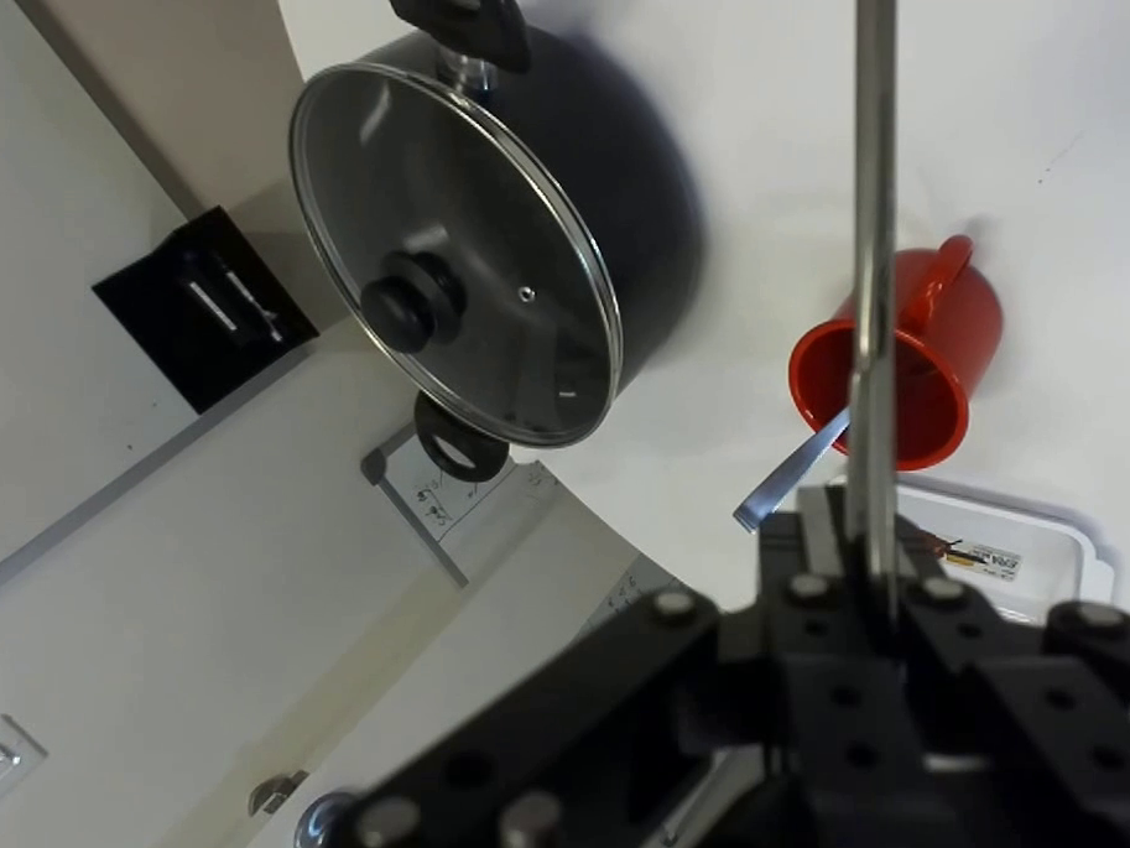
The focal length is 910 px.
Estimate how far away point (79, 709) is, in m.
1.092
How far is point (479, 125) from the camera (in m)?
0.415
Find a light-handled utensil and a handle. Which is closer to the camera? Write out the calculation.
Light-handled utensil: pixel (815, 447), depth ≈ 46.9 cm
Handle: pixel (463, 449), depth ≈ 64.6 cm
Compare the depths: 46.9 < 64.6
Closer: light-handled utensil
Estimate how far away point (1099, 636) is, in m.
0.120
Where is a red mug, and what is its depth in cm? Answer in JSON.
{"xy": [947, 305], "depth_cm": 42.6}
